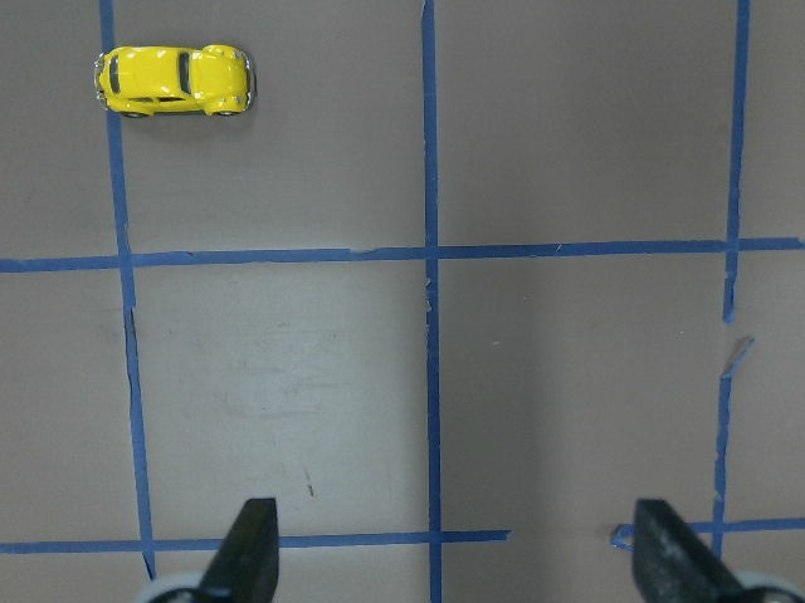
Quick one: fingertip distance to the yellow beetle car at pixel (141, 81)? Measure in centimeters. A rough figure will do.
Estimated at 39cm.
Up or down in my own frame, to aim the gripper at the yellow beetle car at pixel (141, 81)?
Move the gripper up.
